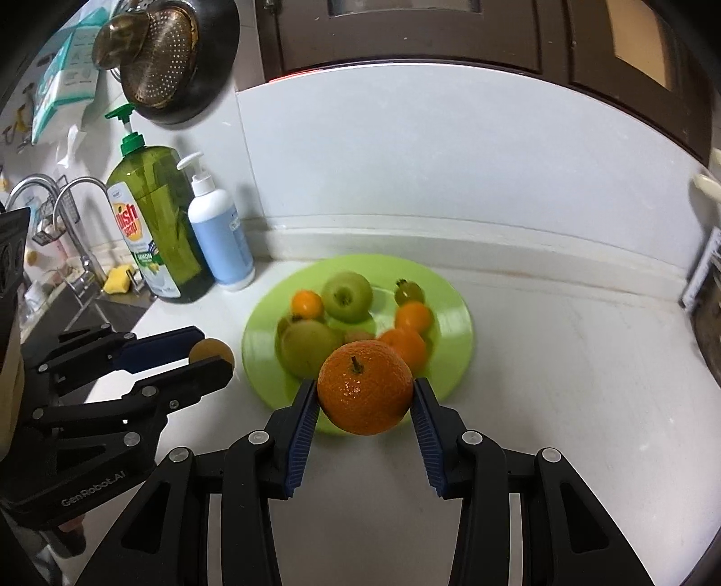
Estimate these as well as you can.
Tell me: the larger pale green fruit at pixel column 308, row 347 or the large orange at pixel column 365, row 387, which is nearer the camera? Format: JSON
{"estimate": "large orange"}
What's the as-the-crow-flies distance from the large orange at pixel column 365, row 387 to the larger pale green fruit at pixel column 308, row 347, in centimetres? Format: JSON
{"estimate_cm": 11.9}
From this vantage point, how far off is the green apple at pixel column 347, row 295, in centimetres? Format: JSON
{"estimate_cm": 25.9}
Is the surface at column 315, row 280 or the small dark green fruit at pixel column 408, row 291 the nearer one? Format: JSON
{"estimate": "small dark green fruit at pixel column 408, row 291"}
